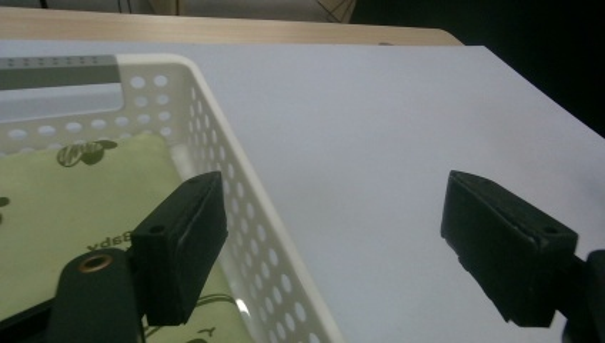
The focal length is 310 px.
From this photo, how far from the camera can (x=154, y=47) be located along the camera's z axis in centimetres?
32.9

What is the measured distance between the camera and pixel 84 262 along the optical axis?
64mm

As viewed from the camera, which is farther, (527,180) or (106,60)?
(527,180)

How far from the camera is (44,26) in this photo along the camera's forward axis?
0.339 metres

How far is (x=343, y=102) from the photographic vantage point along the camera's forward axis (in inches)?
14.46

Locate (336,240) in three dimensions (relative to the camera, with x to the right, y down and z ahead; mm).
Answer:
(27, 55, 247)

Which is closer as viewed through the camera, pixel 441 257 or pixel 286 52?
pixel 441 257

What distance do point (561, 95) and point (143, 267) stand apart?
1.011 metres

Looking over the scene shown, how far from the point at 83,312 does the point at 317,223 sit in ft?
0.682

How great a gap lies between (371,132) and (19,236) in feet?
0.994

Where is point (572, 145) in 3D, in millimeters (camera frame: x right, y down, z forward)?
(420, -41, 477)

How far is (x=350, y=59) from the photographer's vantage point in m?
0.434

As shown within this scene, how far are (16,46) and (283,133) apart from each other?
25.1cm

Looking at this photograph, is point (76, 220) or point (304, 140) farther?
point (304, 140)

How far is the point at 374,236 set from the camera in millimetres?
261

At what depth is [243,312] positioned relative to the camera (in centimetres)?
18.9

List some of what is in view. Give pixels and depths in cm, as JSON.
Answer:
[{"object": "green pouch", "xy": [77, 215], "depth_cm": 17.3}]

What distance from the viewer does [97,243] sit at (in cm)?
16.6
